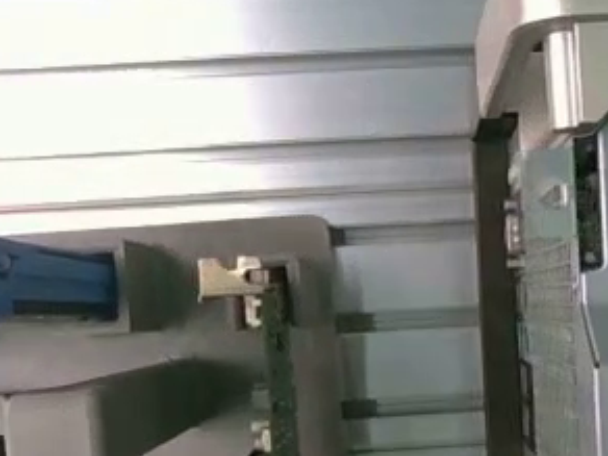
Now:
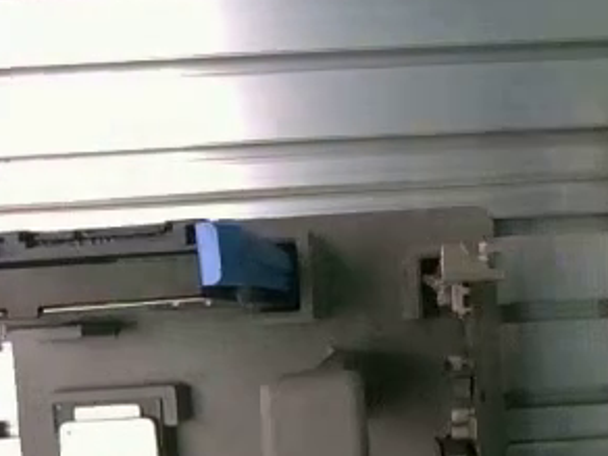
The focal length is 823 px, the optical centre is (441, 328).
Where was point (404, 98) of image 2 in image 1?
[241, 108]
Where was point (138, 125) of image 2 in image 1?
out of view
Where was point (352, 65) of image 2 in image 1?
[189, 75]
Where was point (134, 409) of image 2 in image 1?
out of view
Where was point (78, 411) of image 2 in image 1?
out of view
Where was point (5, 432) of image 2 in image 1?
out of view
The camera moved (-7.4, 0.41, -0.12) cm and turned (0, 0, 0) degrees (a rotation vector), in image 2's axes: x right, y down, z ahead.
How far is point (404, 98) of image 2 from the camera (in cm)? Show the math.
Same point in image 1: (241, 108)
Lens distortion: small
Without the rotation = (241, 108) rotated by (0, 0, 0) degrees = (241, 108)
Shift in x = 241 - 404 = -163 px
Pixels from centre = 241 - 441 = -200 px
Depth = (focal length * move right - pixels from centre * move ahead) / shift = (823 * (-7.4) - (-200) * (-0.12)) / (-163) = (-6090.2 - 24) / (-163) = -6114.2 / (-163) = 37.5 cm
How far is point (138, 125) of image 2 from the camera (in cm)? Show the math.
Same point in image 1: out of view, so can't triangulate
Depth by eye: about 37.1 cm
